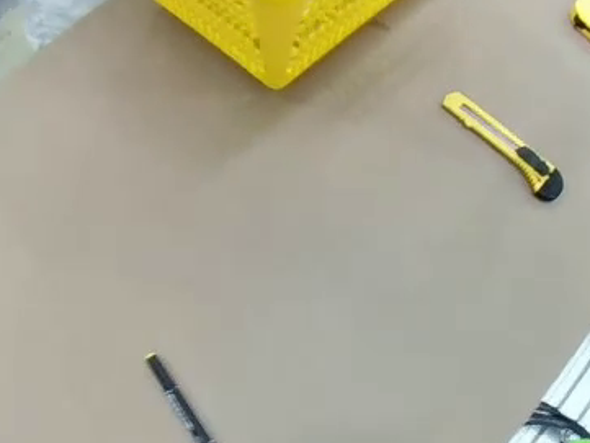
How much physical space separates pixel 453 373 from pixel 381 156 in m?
0.21

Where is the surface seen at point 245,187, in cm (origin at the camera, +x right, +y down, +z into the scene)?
(-4.4, -3.1, 52.3)

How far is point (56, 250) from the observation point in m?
0.50

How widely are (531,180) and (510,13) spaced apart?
22.0 centimetres

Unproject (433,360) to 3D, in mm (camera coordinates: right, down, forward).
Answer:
(115, 115, 473)

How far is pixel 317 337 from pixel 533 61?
382mm

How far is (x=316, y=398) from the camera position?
18.07 inches

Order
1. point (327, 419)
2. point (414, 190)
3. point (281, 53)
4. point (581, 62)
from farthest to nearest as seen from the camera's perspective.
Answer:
point (581, 62) > point (414, 190) > point (281, 53) > point (327, 419)

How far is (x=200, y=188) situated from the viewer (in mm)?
521

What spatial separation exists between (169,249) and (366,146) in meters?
0.20

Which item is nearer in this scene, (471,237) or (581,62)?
(471,237)

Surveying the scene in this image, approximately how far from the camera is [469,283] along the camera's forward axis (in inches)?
19.64

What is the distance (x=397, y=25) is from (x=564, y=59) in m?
0.19

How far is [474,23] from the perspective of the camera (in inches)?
23.96

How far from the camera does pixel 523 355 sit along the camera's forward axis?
1.564 ft

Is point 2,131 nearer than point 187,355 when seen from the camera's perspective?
No

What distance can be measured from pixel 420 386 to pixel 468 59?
0.34 m

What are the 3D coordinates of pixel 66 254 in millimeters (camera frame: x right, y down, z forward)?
(-202, 25, 495)

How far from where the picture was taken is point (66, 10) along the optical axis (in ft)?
2.10

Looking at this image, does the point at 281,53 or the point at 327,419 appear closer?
the point at 327,419

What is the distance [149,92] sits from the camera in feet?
1.83

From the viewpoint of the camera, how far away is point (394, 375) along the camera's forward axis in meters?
0.47

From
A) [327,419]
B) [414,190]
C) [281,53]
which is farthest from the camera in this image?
[414,190]
